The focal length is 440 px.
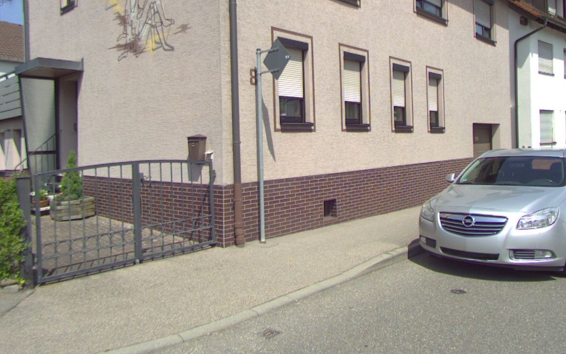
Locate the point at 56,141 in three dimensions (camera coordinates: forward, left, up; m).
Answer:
(10.35, 5.30, 0.81)

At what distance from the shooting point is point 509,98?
600 inches

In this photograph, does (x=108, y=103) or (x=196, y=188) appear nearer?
(x=196, y=188)

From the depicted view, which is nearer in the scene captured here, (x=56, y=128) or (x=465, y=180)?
(x=465, y=180)

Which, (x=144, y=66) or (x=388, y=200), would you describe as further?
(x=388, y=200)

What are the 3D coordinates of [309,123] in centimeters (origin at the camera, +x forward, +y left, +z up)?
(744, -45, 88)

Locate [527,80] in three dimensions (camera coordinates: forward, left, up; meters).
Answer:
(17.86, -9.95, 3.79)

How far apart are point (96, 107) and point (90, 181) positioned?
150 centimetres

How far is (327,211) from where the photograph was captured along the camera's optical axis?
8.21 metres

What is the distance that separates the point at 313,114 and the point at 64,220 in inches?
200

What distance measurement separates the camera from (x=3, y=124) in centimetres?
1347

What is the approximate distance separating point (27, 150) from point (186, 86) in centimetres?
527

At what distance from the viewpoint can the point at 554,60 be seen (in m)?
19.2

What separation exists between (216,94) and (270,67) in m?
0.86

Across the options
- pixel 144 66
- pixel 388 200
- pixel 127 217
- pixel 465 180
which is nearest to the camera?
pixel 465 180

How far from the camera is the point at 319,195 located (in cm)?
777

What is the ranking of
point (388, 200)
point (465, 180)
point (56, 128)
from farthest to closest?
point (56, 128), point (388, 200), point (465, 180)

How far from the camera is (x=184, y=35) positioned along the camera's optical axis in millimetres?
6724

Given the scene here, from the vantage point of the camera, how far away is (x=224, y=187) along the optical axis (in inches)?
246

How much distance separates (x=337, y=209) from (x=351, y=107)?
2.20 m

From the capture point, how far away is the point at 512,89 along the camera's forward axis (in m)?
15.4

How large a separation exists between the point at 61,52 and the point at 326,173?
683cm

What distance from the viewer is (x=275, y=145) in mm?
6947
